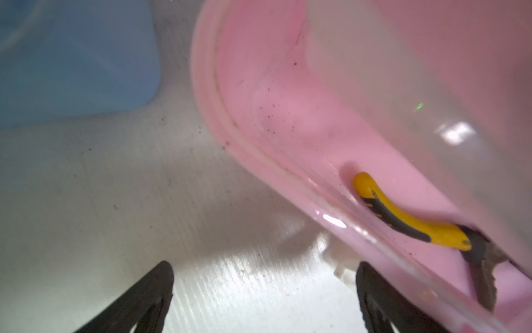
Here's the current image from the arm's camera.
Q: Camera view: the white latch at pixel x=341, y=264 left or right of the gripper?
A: right
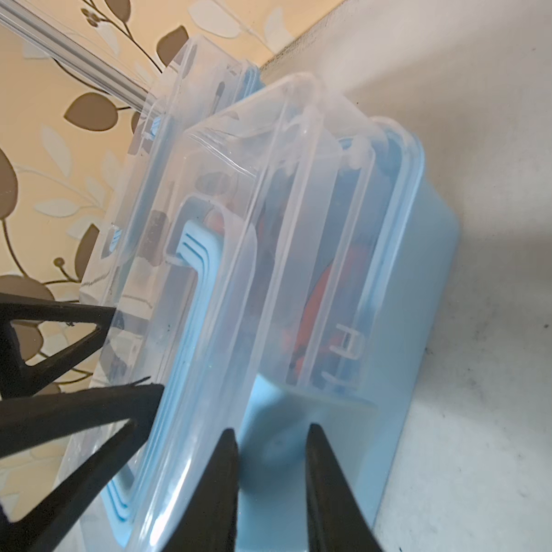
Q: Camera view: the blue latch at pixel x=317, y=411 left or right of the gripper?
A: right
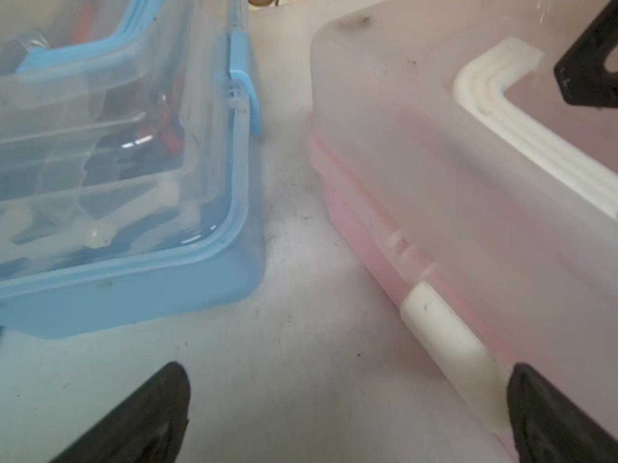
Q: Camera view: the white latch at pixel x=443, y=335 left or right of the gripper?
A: right
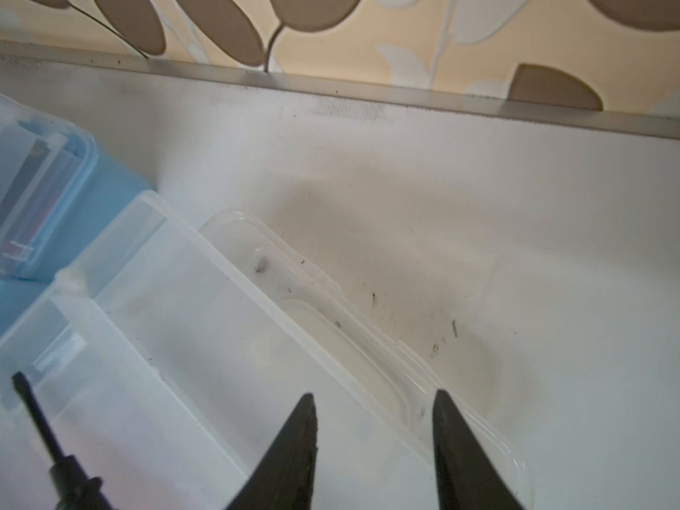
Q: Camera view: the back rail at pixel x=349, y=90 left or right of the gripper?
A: left
